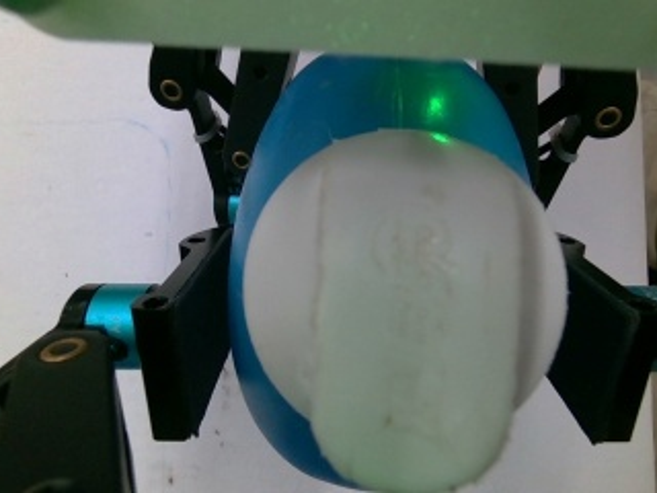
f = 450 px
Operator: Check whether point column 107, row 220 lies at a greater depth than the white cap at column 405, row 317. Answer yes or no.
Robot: Yes
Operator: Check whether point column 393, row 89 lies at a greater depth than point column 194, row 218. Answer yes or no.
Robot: No
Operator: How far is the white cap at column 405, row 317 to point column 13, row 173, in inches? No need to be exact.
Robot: 13 inches
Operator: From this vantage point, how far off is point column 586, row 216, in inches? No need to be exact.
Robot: 11 inches
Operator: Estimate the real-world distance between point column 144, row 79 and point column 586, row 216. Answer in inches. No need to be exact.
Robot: 12 inches
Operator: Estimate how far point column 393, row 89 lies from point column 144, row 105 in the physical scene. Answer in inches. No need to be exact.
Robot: 11 inches
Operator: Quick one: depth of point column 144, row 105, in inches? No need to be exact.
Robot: 12 inches
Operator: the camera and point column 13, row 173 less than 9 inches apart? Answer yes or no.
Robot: No
